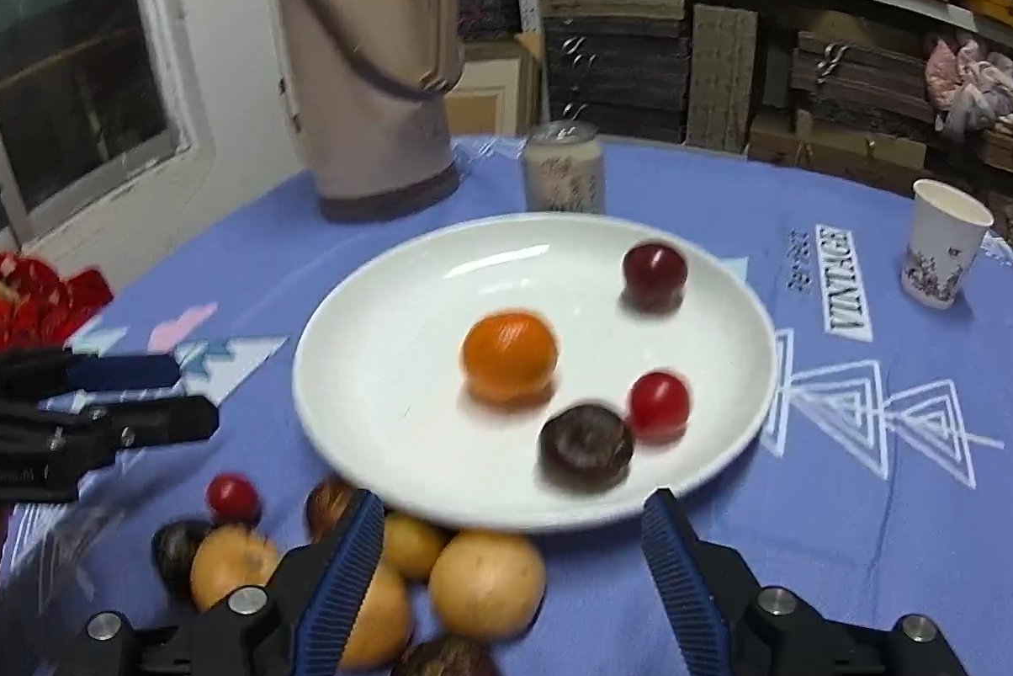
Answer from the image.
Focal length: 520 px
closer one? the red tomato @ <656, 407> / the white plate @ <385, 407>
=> red tomato
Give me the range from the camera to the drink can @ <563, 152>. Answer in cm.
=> 35.2
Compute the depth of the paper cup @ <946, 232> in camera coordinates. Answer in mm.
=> 263
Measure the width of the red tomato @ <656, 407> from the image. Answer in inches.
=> 1.1
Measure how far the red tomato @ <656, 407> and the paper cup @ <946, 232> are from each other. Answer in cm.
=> 27.8
